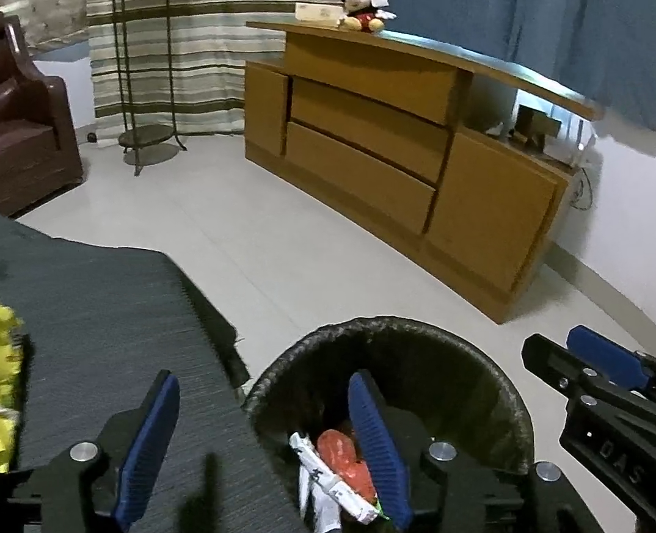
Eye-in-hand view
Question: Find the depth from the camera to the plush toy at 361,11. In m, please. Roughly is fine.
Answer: 1.13

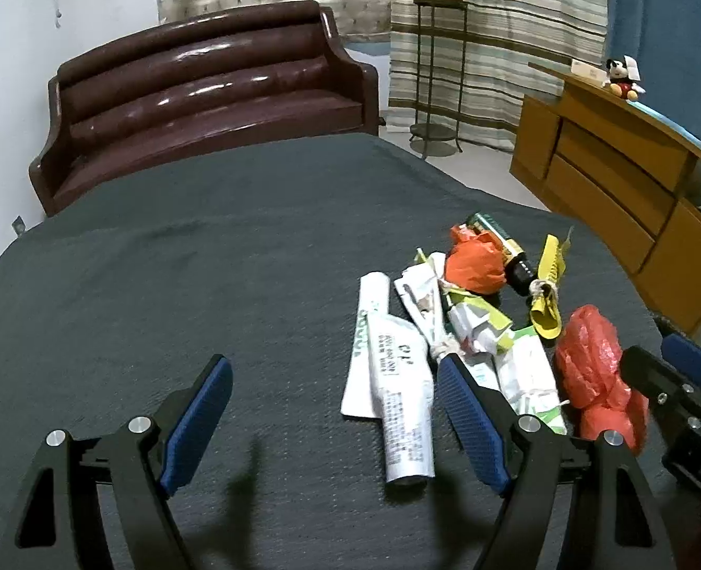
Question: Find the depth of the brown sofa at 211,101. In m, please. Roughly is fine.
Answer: 1.52

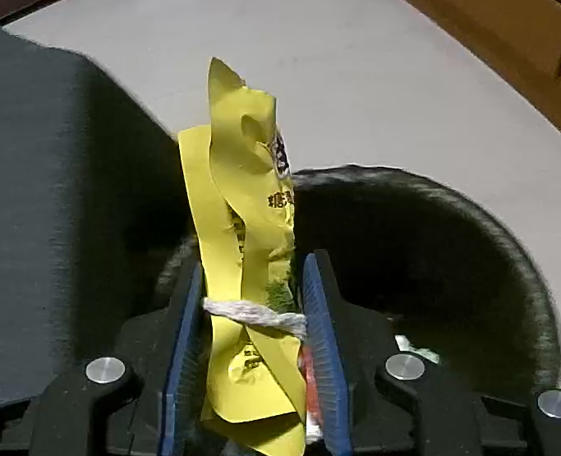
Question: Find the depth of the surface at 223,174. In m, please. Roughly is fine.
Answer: 0.11

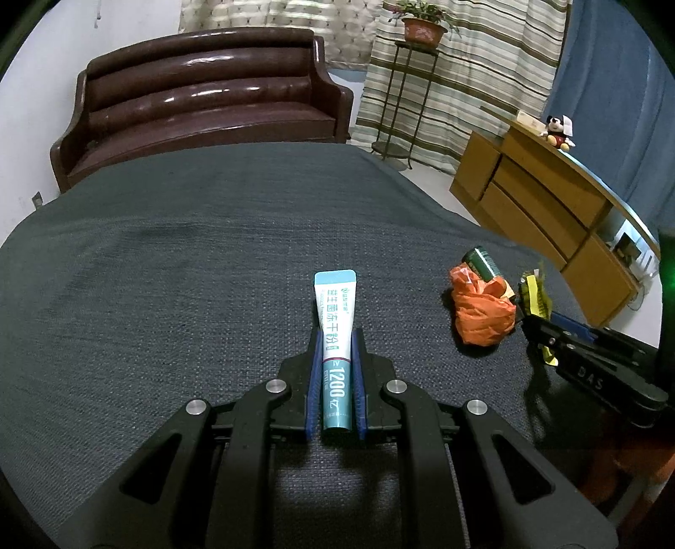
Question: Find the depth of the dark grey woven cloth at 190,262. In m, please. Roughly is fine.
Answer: 0.17

